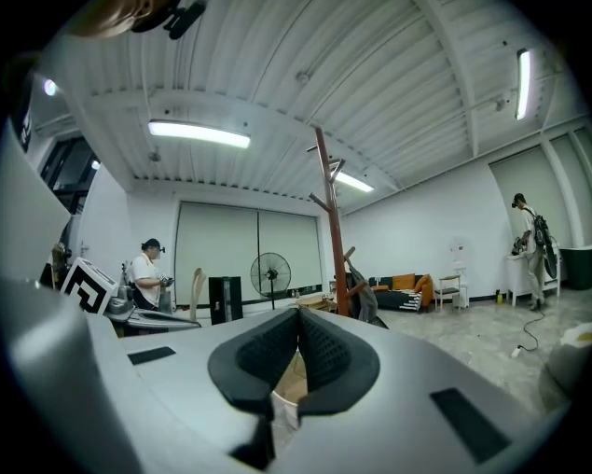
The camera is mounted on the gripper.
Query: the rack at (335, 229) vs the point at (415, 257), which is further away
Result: the point at (415, 257)
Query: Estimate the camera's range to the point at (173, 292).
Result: 2.42 metres
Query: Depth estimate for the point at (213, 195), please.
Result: 3.09 metres
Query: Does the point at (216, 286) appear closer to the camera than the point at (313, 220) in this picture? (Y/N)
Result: Y
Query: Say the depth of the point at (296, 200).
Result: 4.25 metres
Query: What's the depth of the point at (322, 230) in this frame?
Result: 4.63 metres
